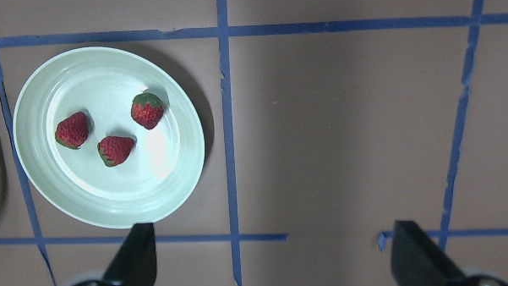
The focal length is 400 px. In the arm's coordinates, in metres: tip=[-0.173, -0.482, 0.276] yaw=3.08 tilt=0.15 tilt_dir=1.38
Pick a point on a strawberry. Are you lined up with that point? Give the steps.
Strawberry: pixel (73, 132)
Going straight down, the gripper lands at: (265, 85)
Error right in the image ≈ -0.194 m
Error up in the image ≈ -0.040 m
Image right, in the arm's axes = (cos(yaw), sin(yaw)) = (cos(3.08), sin(3.08)) = (-0.998, 0.062)
Image up, in the arm's axes = (-sin(yaw), cos(yaw)) = (-0.062, -0.998)
Move = error right · image right + error up · image up = -0.194 · (-0.998, 0.062) + (-0.040) · (-0.062, -0.998) = (0.196, 0.028) m
Goal = tip + move = (-0.173, -0.482) + (0.196, 0.028) = (0.023, -0.454) m
Length of the move = √(0.196² + 0.028²) = 0.198 m
Lined up (within 0.02 m)? 0.198 ≥ 0.02, so no
